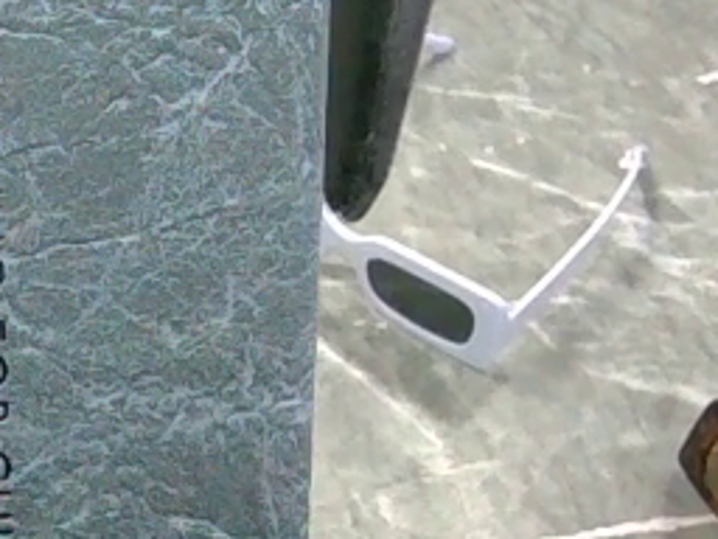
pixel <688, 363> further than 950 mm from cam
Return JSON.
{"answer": false}
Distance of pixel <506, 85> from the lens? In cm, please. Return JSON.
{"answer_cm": 62.5}
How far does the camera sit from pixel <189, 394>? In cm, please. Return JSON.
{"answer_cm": 12.5}
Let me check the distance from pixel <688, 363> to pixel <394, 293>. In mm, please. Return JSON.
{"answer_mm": 119}
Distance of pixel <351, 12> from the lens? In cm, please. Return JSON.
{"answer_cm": 16.1}
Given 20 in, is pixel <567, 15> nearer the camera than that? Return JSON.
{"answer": false}
